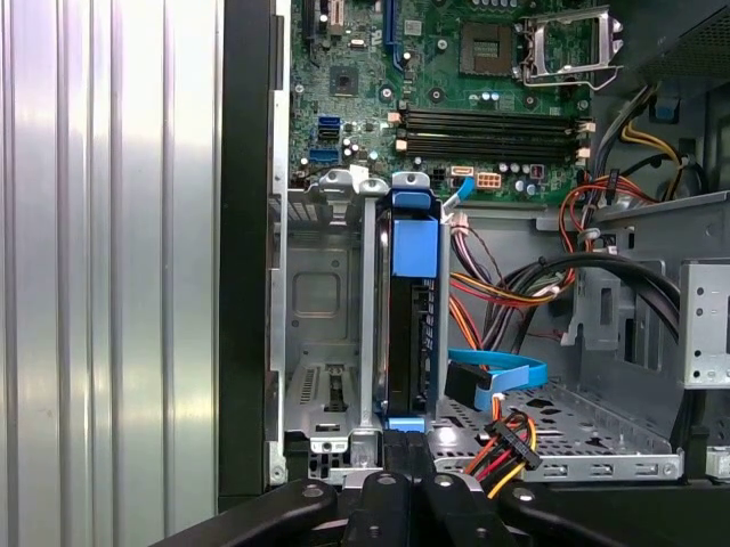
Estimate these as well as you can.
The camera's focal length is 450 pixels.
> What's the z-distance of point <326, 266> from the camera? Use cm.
36.4 centimeters
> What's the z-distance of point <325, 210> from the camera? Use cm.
28.0 centimeters
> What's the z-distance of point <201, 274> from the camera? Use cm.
35.9 centimeters
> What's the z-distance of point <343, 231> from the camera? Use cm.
36.1 centimeters
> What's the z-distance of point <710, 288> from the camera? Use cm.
21.6 centimeters
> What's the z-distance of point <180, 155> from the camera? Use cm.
35.5 centimeters
